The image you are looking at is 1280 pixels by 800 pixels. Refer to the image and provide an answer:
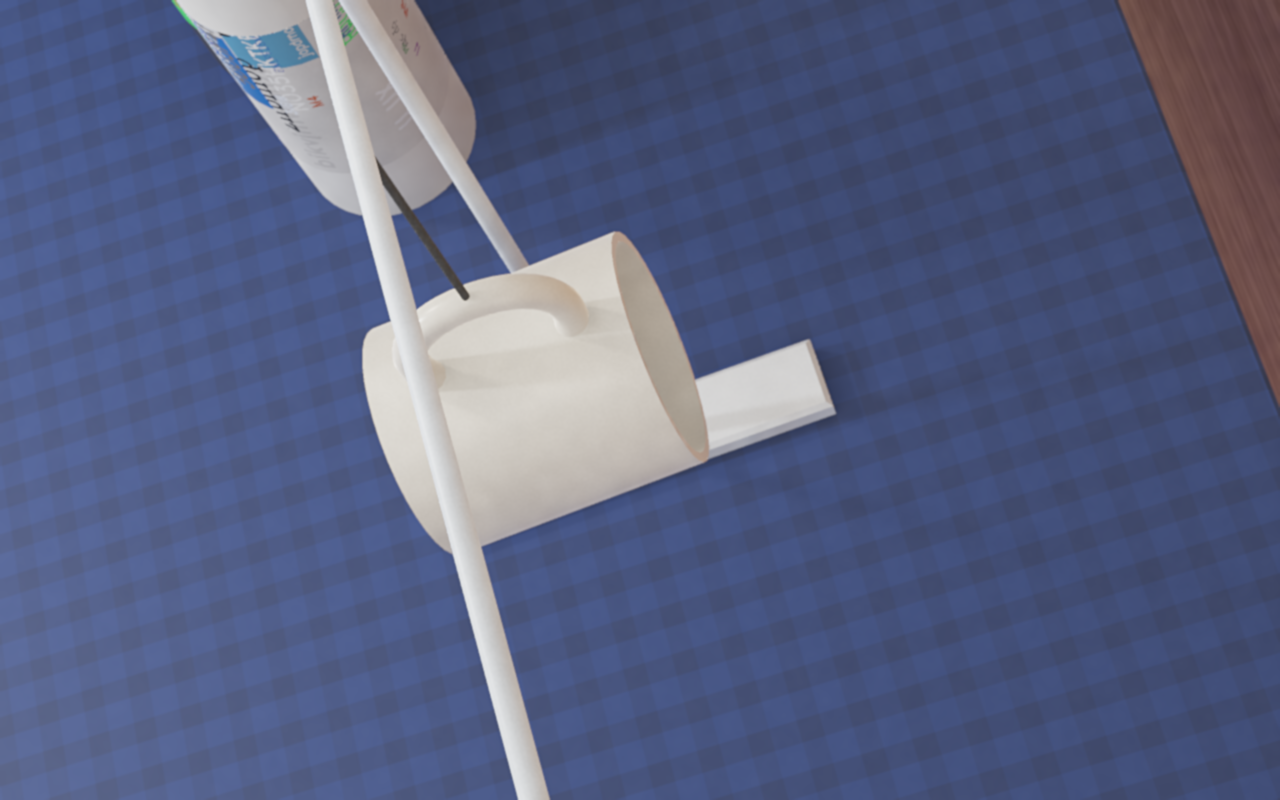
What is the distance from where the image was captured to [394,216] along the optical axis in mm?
1006

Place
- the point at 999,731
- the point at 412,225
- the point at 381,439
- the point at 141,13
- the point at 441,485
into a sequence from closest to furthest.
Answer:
the point at 441,485 < the point at 412,225 < the point at 381,439 < the point at 999,731 < the point at 141,13

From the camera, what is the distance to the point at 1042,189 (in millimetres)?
946

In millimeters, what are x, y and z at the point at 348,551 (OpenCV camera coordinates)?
(-116, 60, 953)

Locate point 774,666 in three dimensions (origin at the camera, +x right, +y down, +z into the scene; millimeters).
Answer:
(50, 100, 897)

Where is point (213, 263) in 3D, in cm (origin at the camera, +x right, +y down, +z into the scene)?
(-18.1, -5.8, 101.6)

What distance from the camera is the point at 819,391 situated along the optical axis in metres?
0.921

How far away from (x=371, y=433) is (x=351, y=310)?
0.187 ft

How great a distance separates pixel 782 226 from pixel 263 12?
0.757ft

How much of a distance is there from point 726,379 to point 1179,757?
0.731 ft

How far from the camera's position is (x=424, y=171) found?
3.235ft

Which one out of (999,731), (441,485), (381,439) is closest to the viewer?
(441,485)

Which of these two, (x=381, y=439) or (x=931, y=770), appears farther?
(x=931, y=770)

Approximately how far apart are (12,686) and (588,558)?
0.790 feet

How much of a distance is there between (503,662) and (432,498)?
188 millimetres

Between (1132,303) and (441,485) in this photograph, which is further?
(1132,303)

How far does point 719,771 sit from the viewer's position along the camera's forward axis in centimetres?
88.7

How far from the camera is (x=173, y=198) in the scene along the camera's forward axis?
103.3 cm

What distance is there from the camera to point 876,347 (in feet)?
3.071

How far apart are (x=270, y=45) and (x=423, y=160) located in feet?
0.384

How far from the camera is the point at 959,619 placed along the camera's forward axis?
2.914 ft

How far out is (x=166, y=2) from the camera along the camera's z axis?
3.519ft
